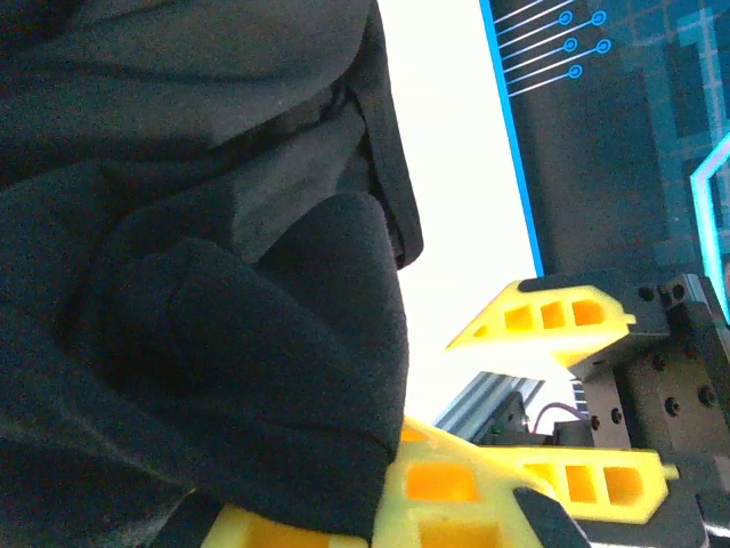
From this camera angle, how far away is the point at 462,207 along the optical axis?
499mm

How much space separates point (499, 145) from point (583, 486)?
0.540 metres

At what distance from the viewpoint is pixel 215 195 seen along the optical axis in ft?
0.669

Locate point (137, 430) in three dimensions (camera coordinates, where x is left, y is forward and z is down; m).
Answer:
(0.036, 0.070, 0.025)

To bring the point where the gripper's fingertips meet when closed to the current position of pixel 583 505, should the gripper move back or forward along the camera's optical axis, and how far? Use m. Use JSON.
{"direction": "forward", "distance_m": 0.037}

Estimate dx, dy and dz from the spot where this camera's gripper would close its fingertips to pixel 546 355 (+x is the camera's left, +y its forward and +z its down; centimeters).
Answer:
(-6.9, 7.7, -0.3)

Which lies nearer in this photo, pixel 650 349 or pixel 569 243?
pixel 650 349

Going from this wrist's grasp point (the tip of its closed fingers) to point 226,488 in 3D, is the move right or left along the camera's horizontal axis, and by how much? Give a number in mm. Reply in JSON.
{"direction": "left", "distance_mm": 21}

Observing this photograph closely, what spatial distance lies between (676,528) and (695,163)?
591 mm

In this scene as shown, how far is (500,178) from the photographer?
23.26 inches

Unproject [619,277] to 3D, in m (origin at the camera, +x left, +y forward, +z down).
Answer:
(-0.092, 0.159, 0.002)

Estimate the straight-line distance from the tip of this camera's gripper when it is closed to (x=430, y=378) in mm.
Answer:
330

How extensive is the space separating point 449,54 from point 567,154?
9.89 inches

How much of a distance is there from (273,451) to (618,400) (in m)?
0.161

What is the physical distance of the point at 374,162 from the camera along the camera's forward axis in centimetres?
34.9

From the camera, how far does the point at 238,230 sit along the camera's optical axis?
22.2cm

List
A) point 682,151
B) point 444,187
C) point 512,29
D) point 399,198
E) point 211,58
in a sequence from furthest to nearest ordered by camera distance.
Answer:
point 512,29
point 682,151
point 444,187
point 399,198
point 211,58

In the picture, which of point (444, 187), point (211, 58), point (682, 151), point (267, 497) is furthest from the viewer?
point (682, 151)

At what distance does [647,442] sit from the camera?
0.538 feet

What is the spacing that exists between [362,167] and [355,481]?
0.988 ft

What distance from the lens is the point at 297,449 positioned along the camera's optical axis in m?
0.068

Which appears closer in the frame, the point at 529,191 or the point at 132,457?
the point at 132,457

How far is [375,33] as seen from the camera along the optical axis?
1.157 ft

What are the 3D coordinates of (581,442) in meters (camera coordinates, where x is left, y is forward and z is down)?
(-0.186, 0.379, 0.145)

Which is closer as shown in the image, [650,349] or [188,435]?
[188,435]

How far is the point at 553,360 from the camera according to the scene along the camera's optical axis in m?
0.175

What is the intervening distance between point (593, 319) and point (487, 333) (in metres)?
0.038
